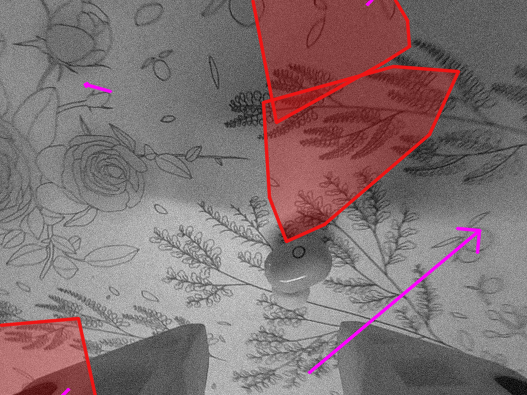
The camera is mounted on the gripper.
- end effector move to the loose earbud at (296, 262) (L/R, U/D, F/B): right: 0.7 cm / up: 0.8 cm / forward: 2.3 cm
